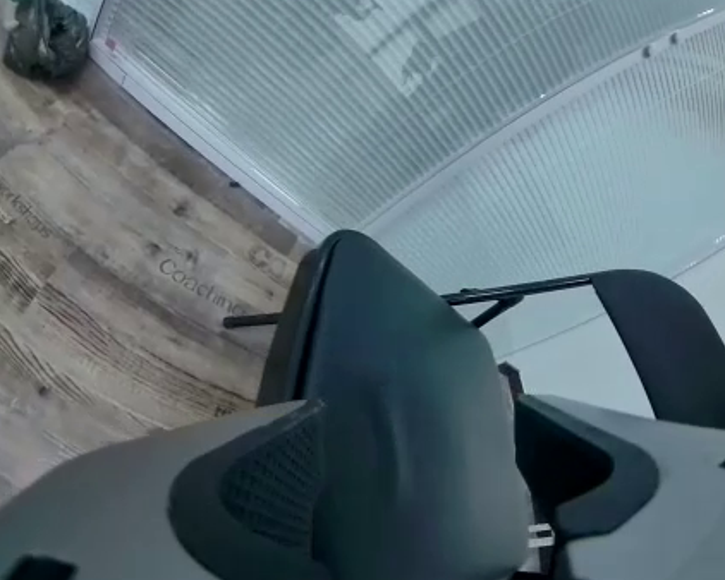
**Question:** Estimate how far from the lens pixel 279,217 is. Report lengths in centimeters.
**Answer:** The camera is 78.4 centimeters from pixel 279,217.

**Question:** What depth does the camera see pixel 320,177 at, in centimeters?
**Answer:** Somewhere near 71.7 centimeters.

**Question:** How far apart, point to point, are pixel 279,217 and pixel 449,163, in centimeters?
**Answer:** Approximately 52.0 centimeters.

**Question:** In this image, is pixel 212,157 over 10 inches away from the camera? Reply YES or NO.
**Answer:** YES.

